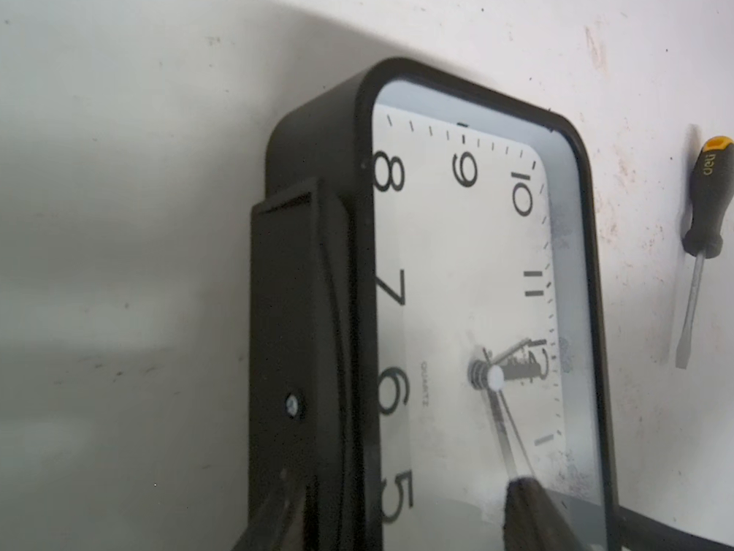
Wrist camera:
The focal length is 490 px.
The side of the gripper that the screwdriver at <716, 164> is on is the right.
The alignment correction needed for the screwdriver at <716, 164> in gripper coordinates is 20.2 centimetres to the right and 2.7 centimetres down.
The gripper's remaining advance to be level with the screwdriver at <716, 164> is 24.6 centimetres.
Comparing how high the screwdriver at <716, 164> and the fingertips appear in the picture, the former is higher.
